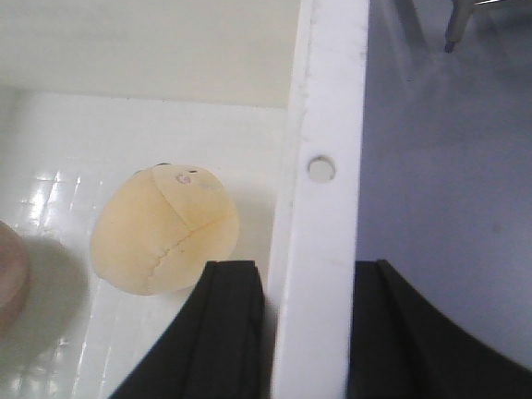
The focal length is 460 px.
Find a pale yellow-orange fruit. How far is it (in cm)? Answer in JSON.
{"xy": [163, 231], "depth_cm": 26.6}
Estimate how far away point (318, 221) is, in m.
0.09
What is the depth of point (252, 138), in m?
0.33
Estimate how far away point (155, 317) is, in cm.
29.9
